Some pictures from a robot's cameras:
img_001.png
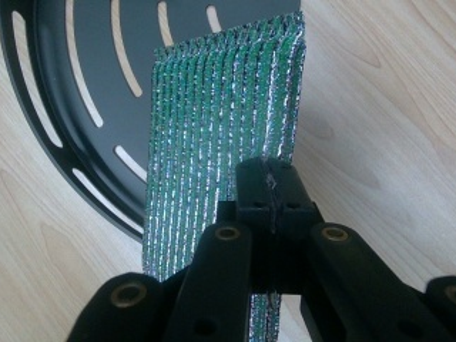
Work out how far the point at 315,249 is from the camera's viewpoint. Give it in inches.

2.7 inches

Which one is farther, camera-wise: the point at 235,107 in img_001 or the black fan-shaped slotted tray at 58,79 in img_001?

The black fan-shaped slotted tray at 58,79 in img_001

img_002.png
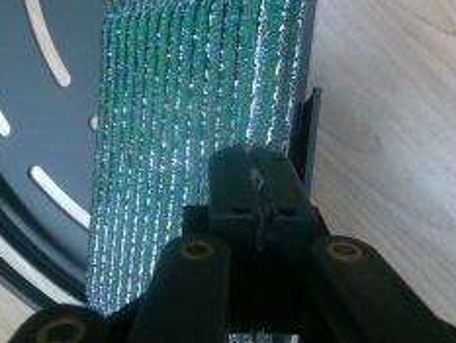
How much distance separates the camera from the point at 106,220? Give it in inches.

6.6 inches

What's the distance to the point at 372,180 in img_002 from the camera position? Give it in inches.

8.0 inches

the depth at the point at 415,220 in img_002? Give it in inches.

8.0 inches

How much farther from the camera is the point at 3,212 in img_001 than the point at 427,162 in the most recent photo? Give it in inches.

2.1 inches

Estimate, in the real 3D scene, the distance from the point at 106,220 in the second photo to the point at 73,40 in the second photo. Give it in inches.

3.8 inches

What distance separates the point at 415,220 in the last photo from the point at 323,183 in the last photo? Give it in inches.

1.8 inches

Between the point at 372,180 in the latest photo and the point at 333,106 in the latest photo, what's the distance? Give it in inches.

1.6 inches

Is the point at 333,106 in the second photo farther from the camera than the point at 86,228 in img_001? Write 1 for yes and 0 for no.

0

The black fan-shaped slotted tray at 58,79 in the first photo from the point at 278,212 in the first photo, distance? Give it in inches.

9.7 inches

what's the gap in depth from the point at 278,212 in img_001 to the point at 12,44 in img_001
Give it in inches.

5.8 inches

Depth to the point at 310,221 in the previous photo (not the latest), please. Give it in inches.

3.1 inches

